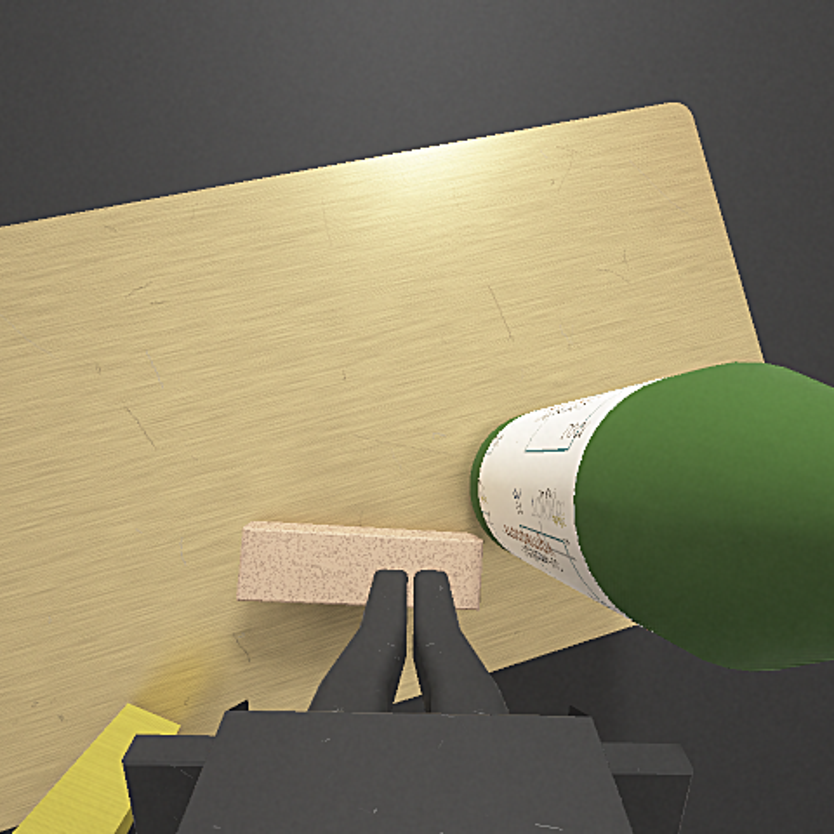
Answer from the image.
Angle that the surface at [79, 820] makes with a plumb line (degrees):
0
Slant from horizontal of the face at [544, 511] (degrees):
90
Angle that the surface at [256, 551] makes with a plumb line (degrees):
90
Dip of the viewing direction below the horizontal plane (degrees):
81
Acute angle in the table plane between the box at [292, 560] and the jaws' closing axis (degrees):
3
